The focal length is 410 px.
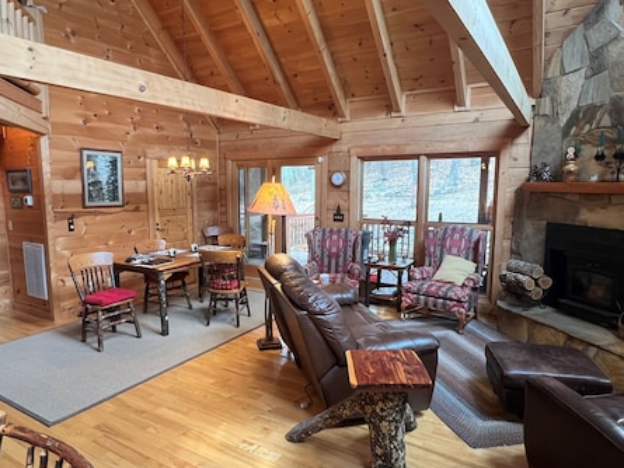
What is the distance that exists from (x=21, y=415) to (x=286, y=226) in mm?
4360

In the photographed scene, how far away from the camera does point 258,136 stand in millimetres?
6642

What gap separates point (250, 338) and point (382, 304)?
2154mm

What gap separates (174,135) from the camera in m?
6.13

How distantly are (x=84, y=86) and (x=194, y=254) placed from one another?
287 cm

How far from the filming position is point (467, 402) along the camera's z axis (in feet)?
10.3

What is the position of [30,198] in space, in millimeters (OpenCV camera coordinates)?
(-3413, -431, 4824)

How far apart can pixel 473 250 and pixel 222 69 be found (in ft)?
14.0

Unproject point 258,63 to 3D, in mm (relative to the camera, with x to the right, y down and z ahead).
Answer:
(-766, -2420, 5808)

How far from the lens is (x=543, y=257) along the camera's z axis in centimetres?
467

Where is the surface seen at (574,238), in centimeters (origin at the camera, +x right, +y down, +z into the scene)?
(271, 5, 429)

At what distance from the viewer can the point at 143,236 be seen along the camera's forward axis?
18.9 feet

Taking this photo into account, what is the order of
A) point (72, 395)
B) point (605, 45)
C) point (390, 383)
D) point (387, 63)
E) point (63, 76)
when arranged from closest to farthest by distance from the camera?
point (390, 383), point (63, 76), point (72, 395), point (605, 45), point (387, 63)

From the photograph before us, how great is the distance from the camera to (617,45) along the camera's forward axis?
12.8 ft

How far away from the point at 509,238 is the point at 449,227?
703 mm

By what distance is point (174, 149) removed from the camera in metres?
6.14

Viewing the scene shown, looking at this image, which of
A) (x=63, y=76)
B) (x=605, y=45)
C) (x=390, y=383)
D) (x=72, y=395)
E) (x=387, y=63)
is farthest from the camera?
(x=387, y=63)

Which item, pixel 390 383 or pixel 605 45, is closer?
pixel 390 383

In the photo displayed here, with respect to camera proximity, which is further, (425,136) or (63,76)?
(425,136)

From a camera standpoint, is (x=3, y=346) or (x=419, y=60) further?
(x=419, y=60)

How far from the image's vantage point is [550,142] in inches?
180

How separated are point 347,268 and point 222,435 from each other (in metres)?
3.08

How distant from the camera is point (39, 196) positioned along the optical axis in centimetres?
471
